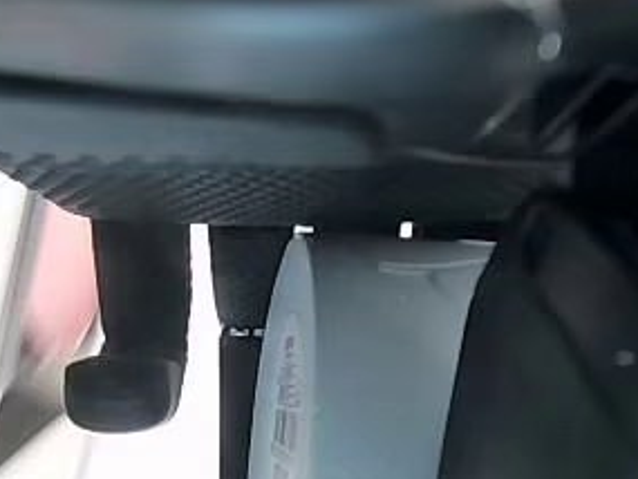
- How much distance lies between the spot at pixel (164, 271) and the spot at (341, 462), point to point?
- 0.077 m
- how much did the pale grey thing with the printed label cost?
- the photo doesn't show a price, so i can't tell.
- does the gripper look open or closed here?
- i can't tell for sure, since the dark parts are too close and blurry to make out the jaws clearly.
- The spot at (341, 462) — depth?
- 0.072 m
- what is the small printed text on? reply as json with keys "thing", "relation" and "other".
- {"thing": "small printed text", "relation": "on", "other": "pale grey object"}
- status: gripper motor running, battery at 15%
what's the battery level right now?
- 15%
